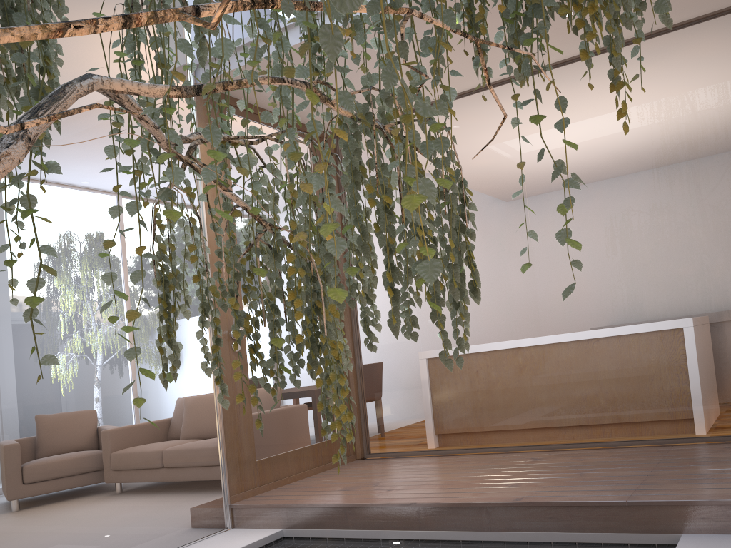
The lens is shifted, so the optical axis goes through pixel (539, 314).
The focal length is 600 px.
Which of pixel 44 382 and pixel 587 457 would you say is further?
pixel 587 457

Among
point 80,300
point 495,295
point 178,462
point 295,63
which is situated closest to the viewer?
point 80,300

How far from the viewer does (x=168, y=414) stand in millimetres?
3155

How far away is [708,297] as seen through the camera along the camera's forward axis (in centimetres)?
348

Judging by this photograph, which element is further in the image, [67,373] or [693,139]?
[693,139]

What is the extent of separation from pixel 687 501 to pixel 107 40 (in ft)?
12.0

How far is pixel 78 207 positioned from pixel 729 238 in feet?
11.0

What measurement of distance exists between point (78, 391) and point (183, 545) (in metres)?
0.98

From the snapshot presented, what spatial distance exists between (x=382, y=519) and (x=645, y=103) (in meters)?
2.76

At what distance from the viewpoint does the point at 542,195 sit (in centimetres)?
388

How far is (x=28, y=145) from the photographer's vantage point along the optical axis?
71cm

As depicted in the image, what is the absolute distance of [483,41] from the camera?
900 mm

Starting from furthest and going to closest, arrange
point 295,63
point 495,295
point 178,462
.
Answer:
point 495,295 > point 295,63 > point 178,462

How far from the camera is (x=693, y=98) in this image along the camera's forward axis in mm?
3506

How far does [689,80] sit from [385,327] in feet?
8.52

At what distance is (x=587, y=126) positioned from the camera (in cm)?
376

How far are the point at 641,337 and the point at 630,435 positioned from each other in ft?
1.98

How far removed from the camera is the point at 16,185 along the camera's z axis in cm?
131

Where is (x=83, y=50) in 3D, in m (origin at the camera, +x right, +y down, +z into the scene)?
(-2.26, -1.31, 2.97)

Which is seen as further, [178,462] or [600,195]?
[600,195]

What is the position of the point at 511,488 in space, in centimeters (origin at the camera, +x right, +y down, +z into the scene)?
(-10, 86, 297)

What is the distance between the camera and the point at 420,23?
3.19 meters

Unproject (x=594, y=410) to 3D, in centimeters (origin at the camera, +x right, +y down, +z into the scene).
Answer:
(39, 60, 375)
